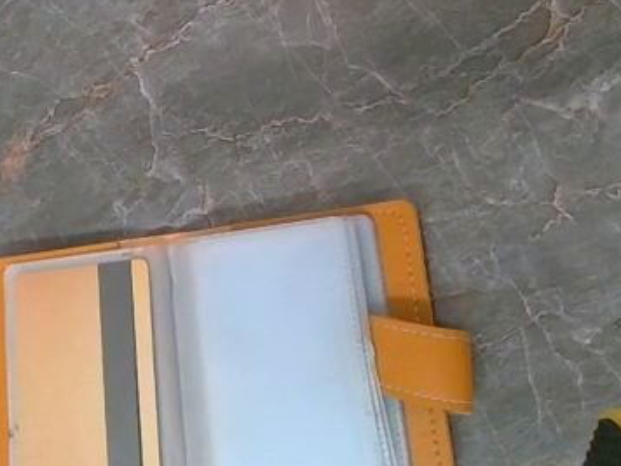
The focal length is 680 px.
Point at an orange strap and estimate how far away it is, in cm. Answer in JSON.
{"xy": [423, 360], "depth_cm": 18.5}
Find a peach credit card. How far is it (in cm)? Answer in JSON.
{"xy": [86, 459], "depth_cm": 22.3}
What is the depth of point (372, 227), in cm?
20.4
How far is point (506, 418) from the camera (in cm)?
19.0
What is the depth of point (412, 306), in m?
0.197
